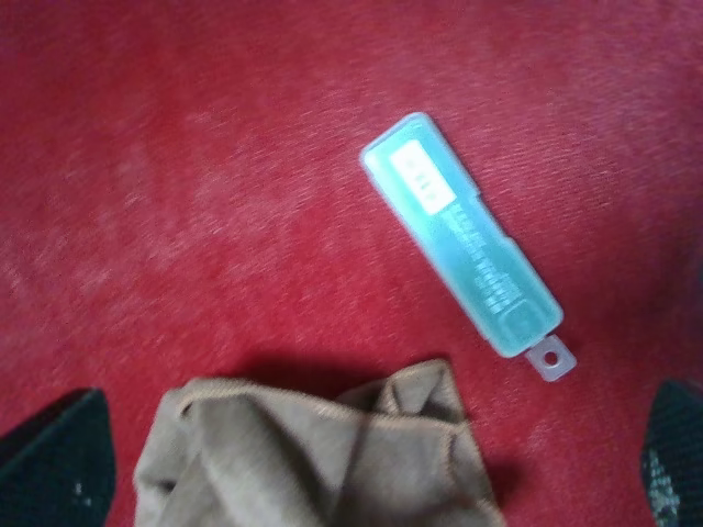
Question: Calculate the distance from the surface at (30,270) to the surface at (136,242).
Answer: The Euclidean distance from the surface at (30,270) to the surface at (136,242) measures 5.4 cm.

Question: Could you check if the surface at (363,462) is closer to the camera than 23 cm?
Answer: no

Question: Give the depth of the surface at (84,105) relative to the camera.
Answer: The scene depth at the surface at (84,105) is 32.8 cm.

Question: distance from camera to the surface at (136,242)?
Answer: The z-distance from the camera to the surface at (136,242) is 33.3 cm.

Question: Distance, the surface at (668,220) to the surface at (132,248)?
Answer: The actual distance between the surface at (668,220) and the surface at (132,248) is close to 26.9 cm.

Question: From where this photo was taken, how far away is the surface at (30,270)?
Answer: The camera sees the surface at (30,270) at a depth of 33.3 cm.

